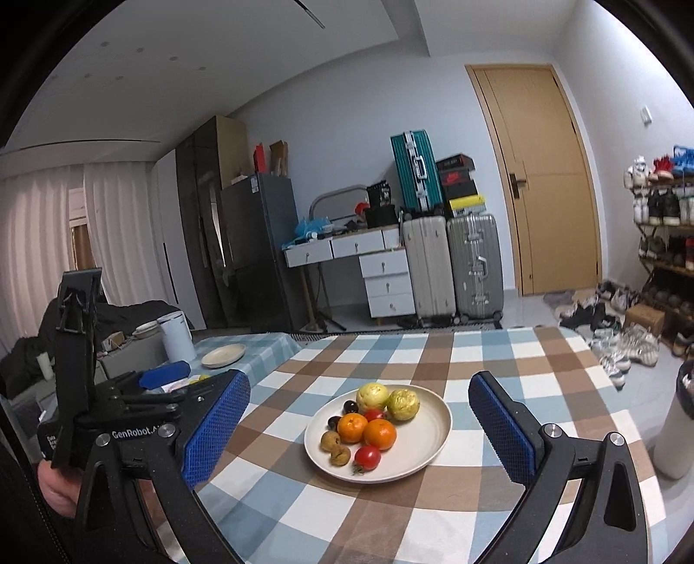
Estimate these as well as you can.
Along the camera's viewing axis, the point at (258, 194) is two hundred five centimetres out.
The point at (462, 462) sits twenty-six centimetres from the camera.
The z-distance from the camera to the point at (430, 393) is thirty-seven centimetres.
